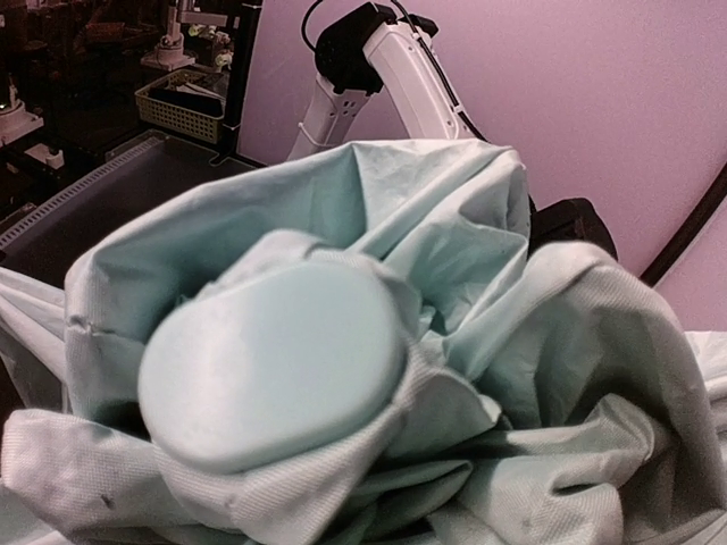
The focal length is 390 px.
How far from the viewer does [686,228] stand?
0.618 m

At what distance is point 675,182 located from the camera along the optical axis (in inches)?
23.27

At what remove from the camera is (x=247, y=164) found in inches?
34.06

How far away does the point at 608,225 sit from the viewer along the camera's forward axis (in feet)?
2.311

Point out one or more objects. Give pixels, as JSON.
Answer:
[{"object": "gathered fabric", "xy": [545, 375]}, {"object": "round mint cap", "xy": [273, 363]}]

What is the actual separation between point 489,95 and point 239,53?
1.684ft

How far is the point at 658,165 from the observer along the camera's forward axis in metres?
0.589

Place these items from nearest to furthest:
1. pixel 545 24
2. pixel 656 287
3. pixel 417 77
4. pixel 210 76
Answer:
1. pixel 417 77
2. pixel 545 24
3. pixel 656 287
4. pixel 210 76

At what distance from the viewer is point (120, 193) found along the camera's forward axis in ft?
2.224

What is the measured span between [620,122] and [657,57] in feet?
0.491

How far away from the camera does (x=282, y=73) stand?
0.739 meters

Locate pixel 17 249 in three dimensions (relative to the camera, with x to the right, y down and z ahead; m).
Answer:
(-0.588, -0.043, 0.505)

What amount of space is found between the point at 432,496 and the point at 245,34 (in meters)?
0.855

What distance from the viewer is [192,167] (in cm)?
80.0

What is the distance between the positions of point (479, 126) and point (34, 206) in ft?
2.907

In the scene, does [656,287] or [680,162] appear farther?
[656,287]

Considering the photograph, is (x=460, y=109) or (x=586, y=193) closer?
(x=460, y=109)

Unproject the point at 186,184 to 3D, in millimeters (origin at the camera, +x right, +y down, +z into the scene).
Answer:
(-350, -187, 755)
